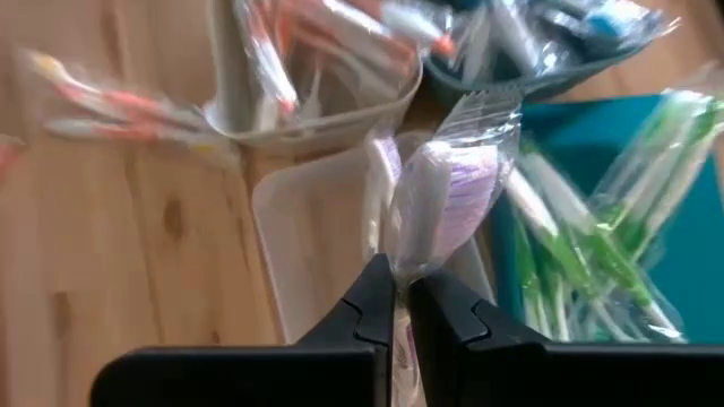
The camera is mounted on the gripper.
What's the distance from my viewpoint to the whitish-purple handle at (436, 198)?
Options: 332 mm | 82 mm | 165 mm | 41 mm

82 mm

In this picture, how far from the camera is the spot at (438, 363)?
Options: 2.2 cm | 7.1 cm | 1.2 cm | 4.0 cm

7.1 cm

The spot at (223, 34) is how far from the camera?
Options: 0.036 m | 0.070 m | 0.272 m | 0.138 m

0.272 m

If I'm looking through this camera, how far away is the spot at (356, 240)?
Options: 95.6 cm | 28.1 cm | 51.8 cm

28.1 cm

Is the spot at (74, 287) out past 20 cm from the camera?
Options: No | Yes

Yes

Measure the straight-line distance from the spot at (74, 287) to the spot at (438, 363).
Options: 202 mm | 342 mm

342 mm

